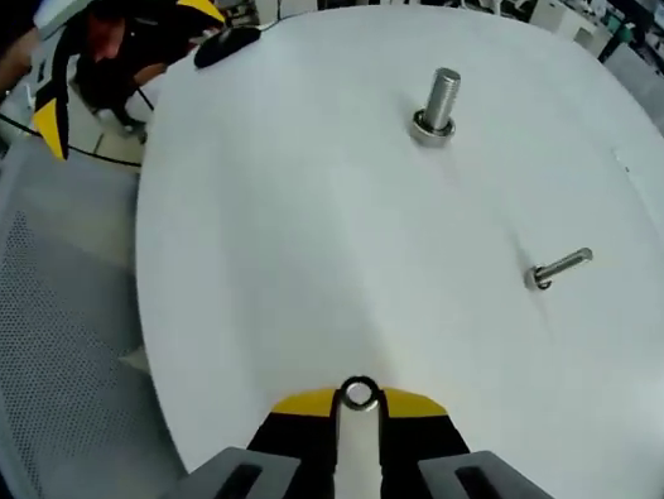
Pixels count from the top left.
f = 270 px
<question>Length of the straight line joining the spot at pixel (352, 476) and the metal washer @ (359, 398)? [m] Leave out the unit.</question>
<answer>0.065</answer>
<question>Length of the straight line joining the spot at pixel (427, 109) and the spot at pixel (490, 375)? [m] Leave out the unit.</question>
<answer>0.193</answer>
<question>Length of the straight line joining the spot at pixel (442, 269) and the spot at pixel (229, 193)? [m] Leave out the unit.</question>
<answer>0.167</answer>
